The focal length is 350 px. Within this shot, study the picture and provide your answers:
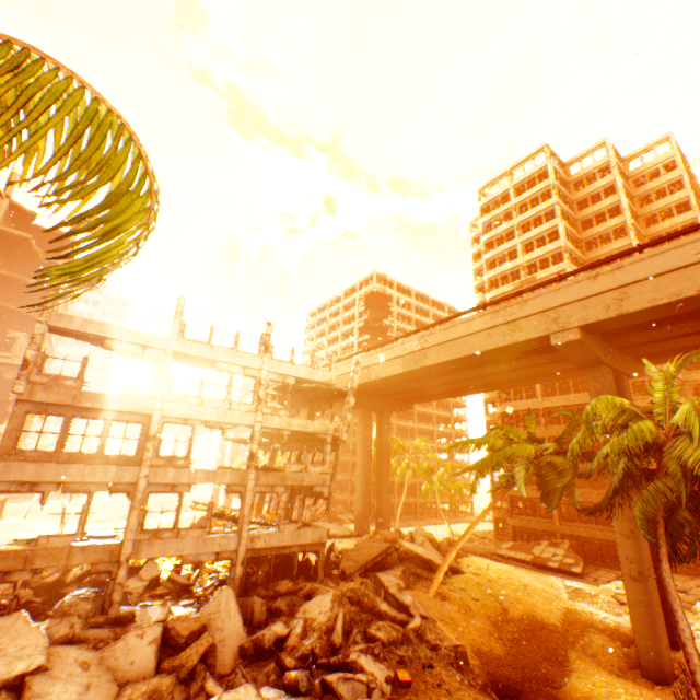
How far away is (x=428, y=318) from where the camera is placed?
7081 centimetres

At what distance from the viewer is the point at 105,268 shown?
232cm

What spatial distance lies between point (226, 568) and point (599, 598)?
25.8m

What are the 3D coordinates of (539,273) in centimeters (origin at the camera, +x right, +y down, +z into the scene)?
(2233, -895, 4119)

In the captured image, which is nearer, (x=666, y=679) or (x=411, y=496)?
(x=666, y=679)

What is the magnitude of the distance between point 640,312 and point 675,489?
1034 centimetres

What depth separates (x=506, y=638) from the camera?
61.9 feet

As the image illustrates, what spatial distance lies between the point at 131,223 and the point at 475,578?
2843cm

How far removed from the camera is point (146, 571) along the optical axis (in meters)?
19.2

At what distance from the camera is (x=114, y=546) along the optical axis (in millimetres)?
14445

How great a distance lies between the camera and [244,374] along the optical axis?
19.7 metres

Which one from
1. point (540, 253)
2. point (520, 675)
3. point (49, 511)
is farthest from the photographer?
point (49, 511)

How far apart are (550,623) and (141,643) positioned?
2177 centimetres

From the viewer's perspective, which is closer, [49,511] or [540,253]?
[540,253]

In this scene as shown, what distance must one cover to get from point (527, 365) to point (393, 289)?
4118 cm

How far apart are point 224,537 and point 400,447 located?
91.6ft

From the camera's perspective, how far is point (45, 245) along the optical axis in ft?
133

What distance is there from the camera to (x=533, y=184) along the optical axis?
47.0 meters

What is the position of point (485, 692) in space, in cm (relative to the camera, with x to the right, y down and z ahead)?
(489, 1242, 1268)

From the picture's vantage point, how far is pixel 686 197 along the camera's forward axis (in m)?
40.0

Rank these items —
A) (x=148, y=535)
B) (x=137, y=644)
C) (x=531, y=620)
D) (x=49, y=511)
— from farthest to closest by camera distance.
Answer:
(x=49, y=511) → (x=531, y=620) → (x=148, y=535) → (x=137, y=644)

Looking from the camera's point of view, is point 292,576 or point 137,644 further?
point 292,576

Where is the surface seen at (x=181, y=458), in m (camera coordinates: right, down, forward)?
(-8.09, 5.21, 16.77)
